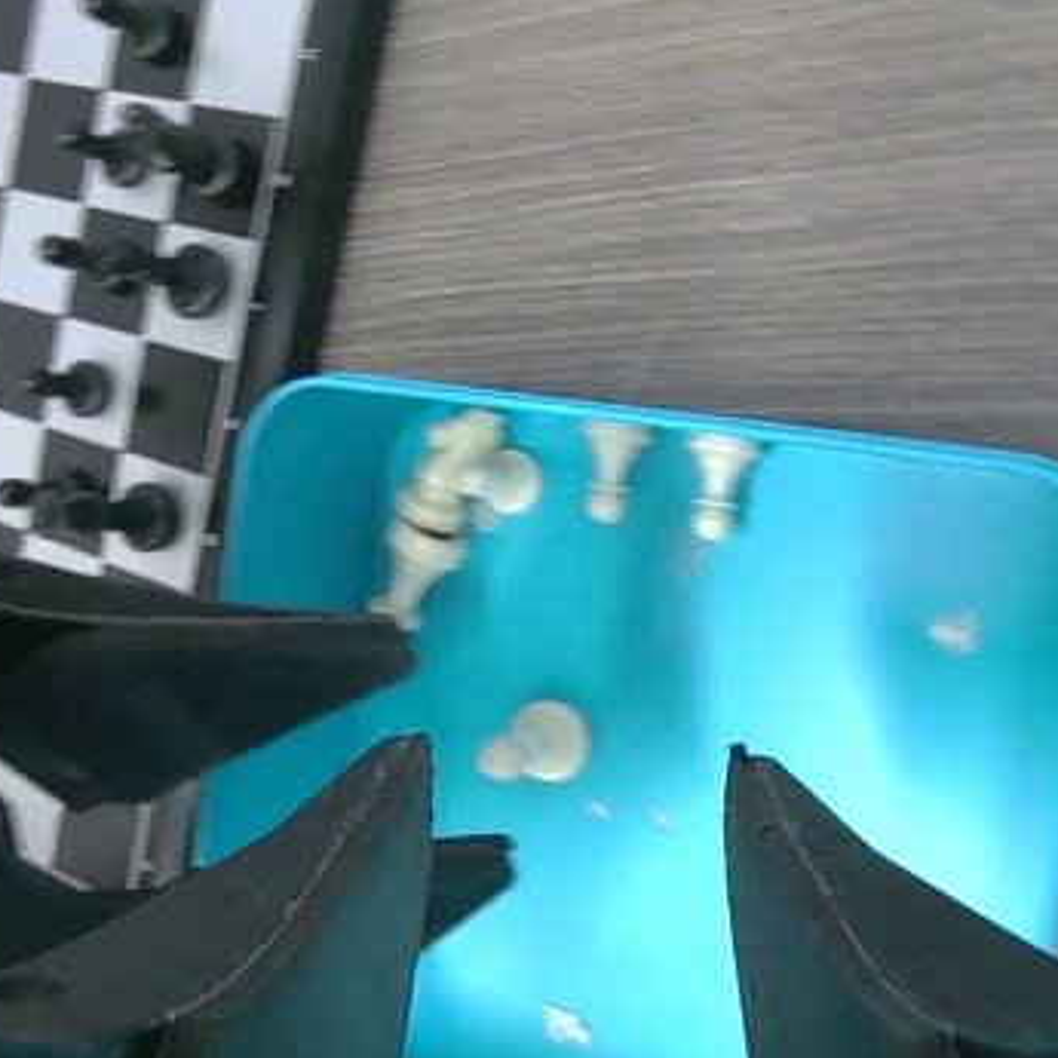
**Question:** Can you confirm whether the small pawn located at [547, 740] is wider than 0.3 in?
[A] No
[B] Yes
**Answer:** B

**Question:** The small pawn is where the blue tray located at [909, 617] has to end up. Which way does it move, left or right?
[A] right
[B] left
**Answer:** B

